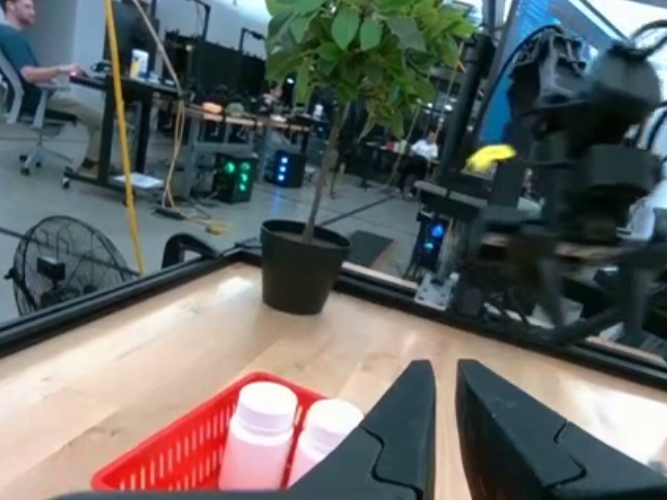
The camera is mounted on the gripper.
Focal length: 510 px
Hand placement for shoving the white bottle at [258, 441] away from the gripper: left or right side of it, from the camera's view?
right

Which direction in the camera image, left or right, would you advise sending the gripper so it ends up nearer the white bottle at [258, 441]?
left

